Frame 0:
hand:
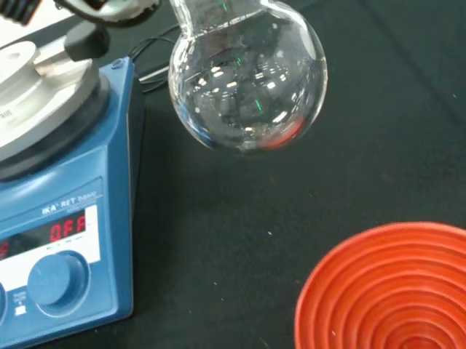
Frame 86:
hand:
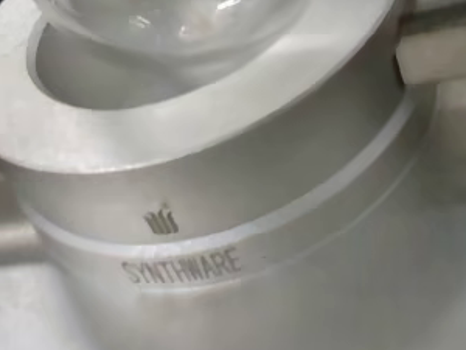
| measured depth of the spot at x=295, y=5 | 144mm. |
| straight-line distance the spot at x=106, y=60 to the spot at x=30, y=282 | 41mm. |
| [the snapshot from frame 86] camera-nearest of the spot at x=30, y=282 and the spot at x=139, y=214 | The spot at x=139, y=214. |
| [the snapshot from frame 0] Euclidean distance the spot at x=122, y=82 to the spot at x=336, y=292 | 272mm. |
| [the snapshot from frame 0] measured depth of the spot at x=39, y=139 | 333mm. |
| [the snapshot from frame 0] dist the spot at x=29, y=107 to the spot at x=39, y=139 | 35mm. |
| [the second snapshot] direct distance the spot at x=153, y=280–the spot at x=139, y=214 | 14mm. |
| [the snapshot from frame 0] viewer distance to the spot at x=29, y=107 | 350mm. |
